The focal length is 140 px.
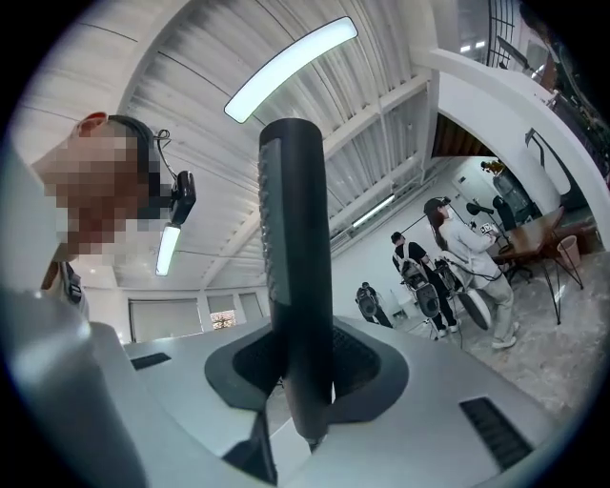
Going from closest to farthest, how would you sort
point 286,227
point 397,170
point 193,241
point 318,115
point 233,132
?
point 286,227 → point 233,132 → point 318,115 → point 193,241 → point 397,170

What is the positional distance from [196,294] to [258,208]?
2712 mm

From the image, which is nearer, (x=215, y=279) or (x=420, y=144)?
(x=420, y=144)

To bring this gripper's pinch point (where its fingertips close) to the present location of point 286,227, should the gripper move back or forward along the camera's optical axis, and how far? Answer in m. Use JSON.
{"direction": "back", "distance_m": 0.059}

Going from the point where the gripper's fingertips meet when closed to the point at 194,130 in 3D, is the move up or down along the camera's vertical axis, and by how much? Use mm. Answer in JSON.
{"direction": "up", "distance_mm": 1086}

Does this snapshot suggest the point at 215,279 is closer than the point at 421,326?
No

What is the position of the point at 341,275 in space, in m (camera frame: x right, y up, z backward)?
(1.091, -0.972, -4.512)

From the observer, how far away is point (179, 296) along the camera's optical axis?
8.076 ft

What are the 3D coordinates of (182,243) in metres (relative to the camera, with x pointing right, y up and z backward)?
(-1.988, 0.037, -1.860)

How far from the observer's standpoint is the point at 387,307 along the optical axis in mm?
3643

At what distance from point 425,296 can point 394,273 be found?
2296 mm

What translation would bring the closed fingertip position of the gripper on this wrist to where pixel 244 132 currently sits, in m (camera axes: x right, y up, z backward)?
(-0.614, 1.170, -1.019)

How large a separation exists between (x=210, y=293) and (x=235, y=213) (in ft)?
8.207

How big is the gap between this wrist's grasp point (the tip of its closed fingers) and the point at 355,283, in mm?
4533

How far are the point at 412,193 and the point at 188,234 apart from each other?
17.178 feet

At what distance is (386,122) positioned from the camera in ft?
5.174

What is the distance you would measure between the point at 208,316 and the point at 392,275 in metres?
4.931

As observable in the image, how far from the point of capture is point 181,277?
2426 millimetres

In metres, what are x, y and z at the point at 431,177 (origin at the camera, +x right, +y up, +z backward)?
(3.384, 1.869, -3.005)

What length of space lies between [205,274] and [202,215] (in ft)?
5.777

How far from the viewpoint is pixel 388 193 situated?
3.257 metres

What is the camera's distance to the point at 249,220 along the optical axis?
2112 millimetres

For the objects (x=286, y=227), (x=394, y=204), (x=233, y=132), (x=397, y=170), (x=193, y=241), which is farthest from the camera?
(x=394, y=204)

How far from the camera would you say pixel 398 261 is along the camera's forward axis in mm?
1840

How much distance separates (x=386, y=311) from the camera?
3557 mm

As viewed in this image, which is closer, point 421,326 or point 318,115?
point 318,115

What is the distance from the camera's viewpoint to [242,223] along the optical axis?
7.213 feet
